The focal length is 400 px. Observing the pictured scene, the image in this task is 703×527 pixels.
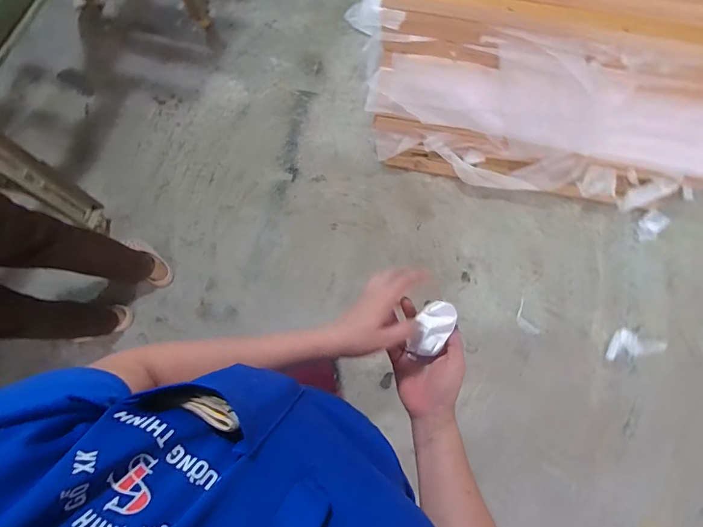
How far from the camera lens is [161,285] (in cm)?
142.7

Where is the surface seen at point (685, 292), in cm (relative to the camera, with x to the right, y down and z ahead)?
(119.3, 10.2, 143.4)

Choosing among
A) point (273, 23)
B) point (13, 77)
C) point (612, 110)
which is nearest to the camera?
point (612, 110)

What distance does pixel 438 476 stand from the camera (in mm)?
440

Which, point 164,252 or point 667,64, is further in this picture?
point 164,252

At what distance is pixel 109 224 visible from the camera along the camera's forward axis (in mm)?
1489

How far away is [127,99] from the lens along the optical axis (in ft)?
5.547

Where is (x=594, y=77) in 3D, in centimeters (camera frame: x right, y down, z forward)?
(64.4, -49.3, 106.4)

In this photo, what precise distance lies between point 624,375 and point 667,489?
0.347 m

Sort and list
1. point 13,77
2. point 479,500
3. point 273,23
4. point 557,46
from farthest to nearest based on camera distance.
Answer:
point 273,23 > point 13,77 > point 557,46 > point 479,500

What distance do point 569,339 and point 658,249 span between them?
49.5 cm

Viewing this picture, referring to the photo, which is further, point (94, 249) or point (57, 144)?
point (57, 144)

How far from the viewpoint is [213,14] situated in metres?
1.818

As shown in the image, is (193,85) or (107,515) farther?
(193,85)

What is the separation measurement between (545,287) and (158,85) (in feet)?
5.822

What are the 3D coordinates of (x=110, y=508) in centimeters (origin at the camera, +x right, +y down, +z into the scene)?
(-11.7, 11.9, 19.5)

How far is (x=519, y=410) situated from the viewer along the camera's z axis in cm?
132.1

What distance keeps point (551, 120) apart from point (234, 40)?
1.437 meters

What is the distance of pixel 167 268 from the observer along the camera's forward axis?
1437mm

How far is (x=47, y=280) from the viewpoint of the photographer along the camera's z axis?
51.64 inches

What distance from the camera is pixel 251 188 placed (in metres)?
1.599

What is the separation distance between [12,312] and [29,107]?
113.6 cm

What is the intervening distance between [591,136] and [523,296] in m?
0.564
